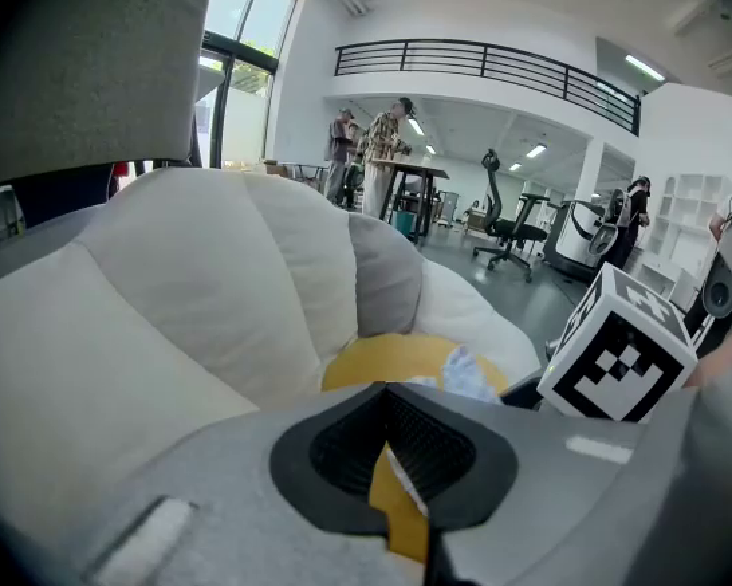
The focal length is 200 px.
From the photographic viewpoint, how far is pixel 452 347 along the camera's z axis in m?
0.384

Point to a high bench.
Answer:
(421, 176)

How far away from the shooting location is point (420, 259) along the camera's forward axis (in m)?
0.572

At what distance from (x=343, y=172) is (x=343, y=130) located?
625 millimetres

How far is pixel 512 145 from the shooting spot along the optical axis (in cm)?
346.9

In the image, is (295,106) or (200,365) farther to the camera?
(295,106)

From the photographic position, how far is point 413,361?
1.166ft

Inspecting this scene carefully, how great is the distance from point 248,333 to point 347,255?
254mm

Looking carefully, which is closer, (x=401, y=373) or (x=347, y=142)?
(x=401, y=373)

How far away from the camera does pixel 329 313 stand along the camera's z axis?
0.356 m

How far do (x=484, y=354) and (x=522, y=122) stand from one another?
15.438ft

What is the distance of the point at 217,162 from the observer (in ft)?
7.897

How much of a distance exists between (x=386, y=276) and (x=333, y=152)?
2.996m

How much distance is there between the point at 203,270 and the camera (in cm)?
18.5

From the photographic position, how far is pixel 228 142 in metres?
2.428

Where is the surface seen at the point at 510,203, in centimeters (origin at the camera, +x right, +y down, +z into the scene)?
(442.9, -278.7, 505.3)

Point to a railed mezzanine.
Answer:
(487, 62)

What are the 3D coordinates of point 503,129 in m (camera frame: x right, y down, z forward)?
(2.806, -3.425, 2.934)

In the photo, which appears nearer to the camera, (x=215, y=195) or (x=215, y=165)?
(x=215, y=195)
